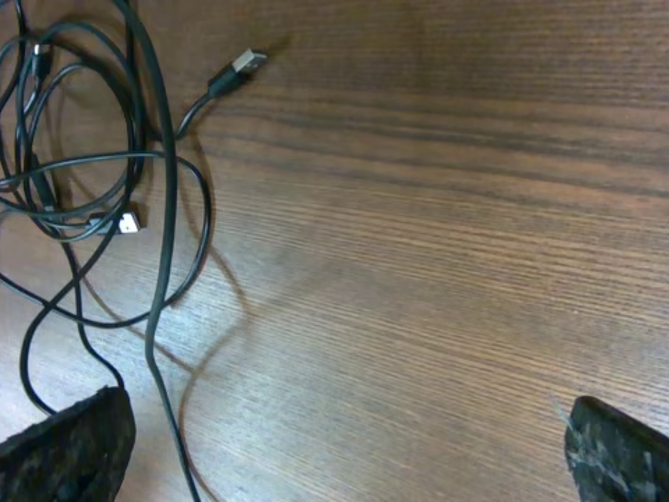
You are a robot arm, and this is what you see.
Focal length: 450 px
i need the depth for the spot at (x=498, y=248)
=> 176 mm
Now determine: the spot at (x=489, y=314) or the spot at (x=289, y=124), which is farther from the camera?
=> The spot at (x=289, y=124)
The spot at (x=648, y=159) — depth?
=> 146 mm
